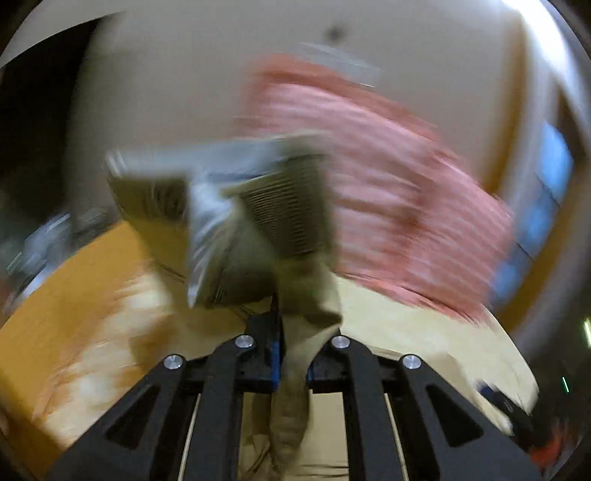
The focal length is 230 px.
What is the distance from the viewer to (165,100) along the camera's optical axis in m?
0.475

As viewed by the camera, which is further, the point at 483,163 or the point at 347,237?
the point at 483,163

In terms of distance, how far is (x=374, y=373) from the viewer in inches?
2.47

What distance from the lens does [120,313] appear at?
21.0 cm

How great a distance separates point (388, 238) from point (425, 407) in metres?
0.531

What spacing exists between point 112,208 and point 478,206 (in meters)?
1.117

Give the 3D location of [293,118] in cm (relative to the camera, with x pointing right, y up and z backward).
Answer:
(-0.4, 26.2, -45.5)

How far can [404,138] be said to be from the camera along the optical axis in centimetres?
49.9

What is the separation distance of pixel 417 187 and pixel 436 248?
0.168 m

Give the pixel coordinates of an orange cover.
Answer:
(68,315)

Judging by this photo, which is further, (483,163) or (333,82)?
(483,163)

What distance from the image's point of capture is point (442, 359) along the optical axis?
1.124 feet

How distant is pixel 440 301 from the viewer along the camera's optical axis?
1.804ft

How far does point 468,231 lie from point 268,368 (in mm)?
653

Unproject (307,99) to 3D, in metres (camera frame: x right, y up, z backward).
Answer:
(0.028, 0.313, -0.454)

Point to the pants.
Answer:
(256,220)

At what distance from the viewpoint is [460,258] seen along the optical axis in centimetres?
51.3

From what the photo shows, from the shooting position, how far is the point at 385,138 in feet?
1.602

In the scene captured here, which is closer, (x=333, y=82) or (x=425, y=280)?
(x=333, y=82)
